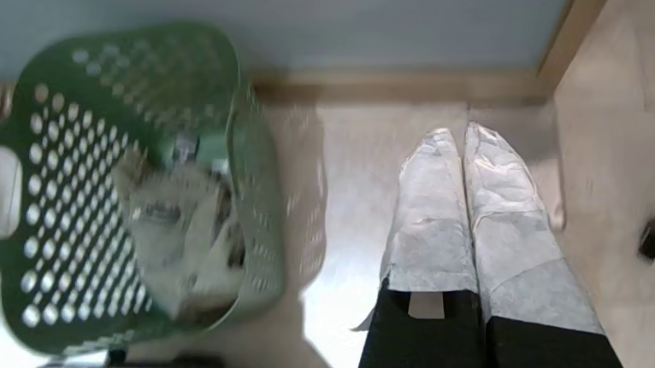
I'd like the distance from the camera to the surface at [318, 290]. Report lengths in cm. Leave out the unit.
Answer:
94.1
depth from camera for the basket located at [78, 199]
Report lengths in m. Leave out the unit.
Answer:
0.812
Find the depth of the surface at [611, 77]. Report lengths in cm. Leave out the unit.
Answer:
94.6
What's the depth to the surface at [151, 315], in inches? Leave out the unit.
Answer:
35.8
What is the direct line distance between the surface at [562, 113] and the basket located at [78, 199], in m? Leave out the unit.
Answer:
0.789
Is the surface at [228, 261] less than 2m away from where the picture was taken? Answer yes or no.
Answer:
Yes
